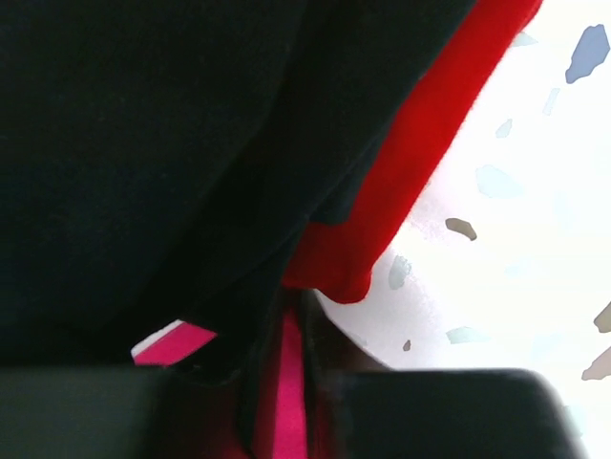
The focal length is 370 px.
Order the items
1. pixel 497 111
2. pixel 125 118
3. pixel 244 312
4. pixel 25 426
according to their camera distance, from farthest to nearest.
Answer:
pixel 497 111, pixel 244 312, pixel 125 118, pixel 25 426

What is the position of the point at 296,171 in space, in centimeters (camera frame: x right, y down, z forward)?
(-0.3, -1.1, 6.9)

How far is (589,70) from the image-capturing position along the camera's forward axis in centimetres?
13.8

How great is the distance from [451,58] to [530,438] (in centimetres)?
9.3

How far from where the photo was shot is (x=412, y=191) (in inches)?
4.09

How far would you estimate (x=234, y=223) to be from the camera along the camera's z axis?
71 millimetres

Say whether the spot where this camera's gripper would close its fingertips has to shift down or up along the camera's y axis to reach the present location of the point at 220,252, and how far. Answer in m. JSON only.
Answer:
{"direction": "up", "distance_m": 0.020}

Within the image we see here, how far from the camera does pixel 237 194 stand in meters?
0.070

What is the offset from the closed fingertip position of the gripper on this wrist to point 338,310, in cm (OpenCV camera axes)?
(1.9, 0.8, 0.7)

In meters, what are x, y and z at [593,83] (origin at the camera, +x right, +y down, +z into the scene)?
(0.106, -0.056, 0.138)

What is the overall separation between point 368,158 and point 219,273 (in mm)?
42

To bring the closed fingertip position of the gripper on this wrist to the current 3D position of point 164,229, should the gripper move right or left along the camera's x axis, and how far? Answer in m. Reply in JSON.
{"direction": "left", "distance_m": 0.017}

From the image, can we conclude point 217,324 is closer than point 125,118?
No

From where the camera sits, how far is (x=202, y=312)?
83mm

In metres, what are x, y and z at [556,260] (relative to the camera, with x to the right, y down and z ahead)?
(0.099, 0.011, 0.149)

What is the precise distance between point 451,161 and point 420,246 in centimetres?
3.5

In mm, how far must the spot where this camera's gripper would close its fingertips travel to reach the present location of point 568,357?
121

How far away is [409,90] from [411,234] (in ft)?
0.289

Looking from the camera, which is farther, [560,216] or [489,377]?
[560,216]

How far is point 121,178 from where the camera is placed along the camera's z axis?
0.194ft

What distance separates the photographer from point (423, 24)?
0.214 feet

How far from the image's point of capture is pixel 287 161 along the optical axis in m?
0.068

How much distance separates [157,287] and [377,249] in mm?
57

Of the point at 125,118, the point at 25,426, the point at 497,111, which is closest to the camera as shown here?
the point at 25,426

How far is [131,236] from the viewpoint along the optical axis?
0.207 feet

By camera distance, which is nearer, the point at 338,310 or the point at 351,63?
the point at 351,63
